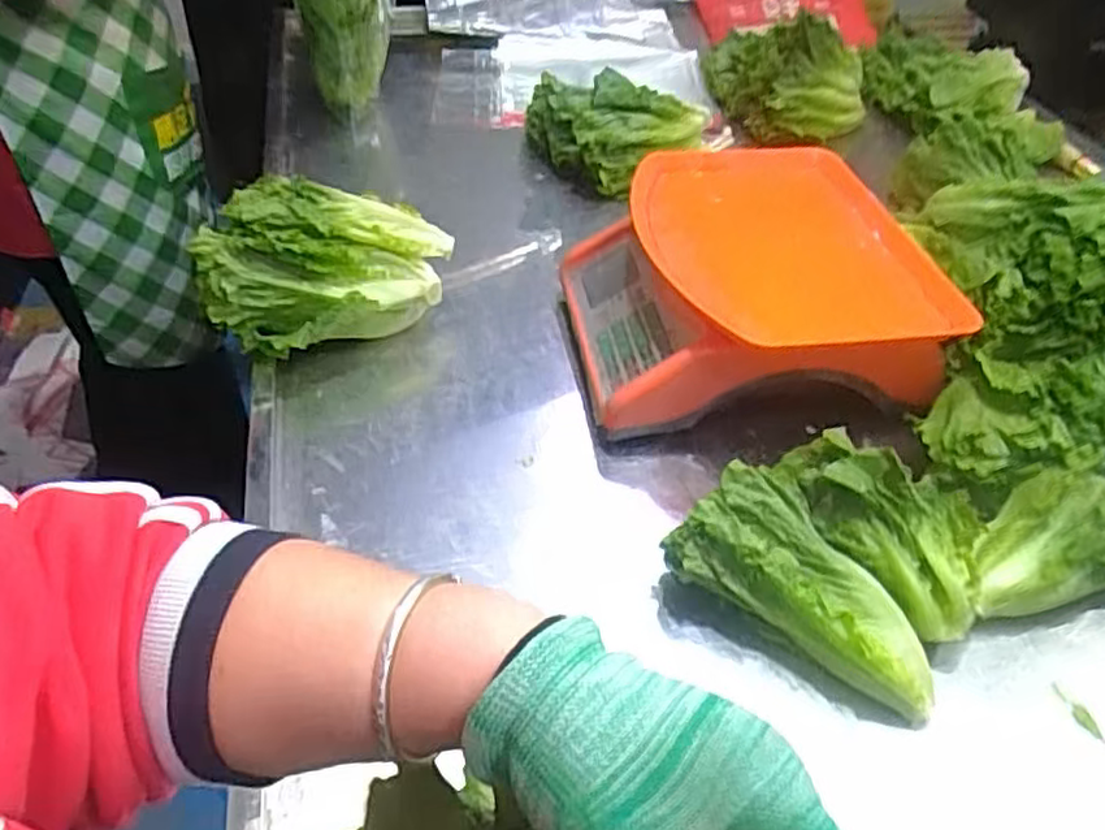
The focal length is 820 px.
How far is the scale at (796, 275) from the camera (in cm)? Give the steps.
Edges: (566, 312), (981, 315)
True span ≈ 37.8 cm
Span in the image = √((981 - 566)² + (315 - 312)²) = 415 px
Distance = focal length × true span / span in the image = 820 × 37.8 / 415 = 74.7 cm
